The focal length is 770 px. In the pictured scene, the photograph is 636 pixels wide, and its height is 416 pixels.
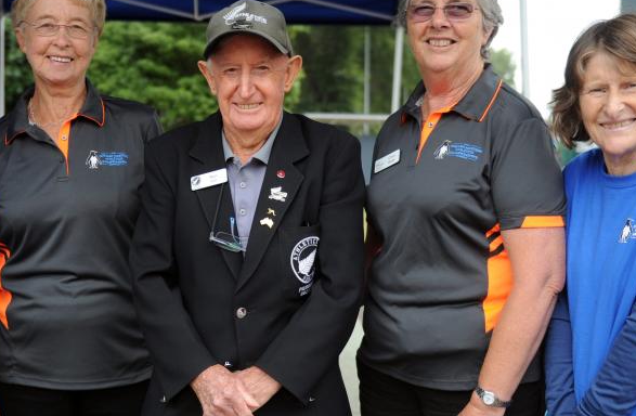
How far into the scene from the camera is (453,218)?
2.14 m

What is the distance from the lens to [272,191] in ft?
6.84

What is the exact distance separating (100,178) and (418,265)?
41.2 inches

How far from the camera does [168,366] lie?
6.61 ft

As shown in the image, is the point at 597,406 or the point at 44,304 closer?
the point at 597,406

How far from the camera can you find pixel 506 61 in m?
81.9

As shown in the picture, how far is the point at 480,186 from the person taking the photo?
2144 mm

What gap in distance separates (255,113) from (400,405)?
0.95m

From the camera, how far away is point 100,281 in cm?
241

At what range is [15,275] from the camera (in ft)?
7.85

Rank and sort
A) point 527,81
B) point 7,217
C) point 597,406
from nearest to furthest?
point 597,406, point 7,217, point 527,81

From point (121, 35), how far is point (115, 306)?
19356 millimetres

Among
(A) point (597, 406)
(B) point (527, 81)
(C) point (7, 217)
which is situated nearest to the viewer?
(A) point (597, 406)

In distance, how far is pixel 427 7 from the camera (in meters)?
2.31

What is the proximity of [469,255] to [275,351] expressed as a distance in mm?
599

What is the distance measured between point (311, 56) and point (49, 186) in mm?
25686

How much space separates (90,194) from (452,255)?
1.13 m

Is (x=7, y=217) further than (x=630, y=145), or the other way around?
(x=7, y=217)

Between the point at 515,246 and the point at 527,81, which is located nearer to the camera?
the point at 515,246

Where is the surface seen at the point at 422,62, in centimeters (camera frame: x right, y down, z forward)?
(30, -43, 233)

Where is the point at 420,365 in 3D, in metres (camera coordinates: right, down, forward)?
(0.29, 0.44, 2.19)

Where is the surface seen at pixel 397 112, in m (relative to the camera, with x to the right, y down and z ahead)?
(0.25, -0.30, 2.50)

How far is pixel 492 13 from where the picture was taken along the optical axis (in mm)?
2353
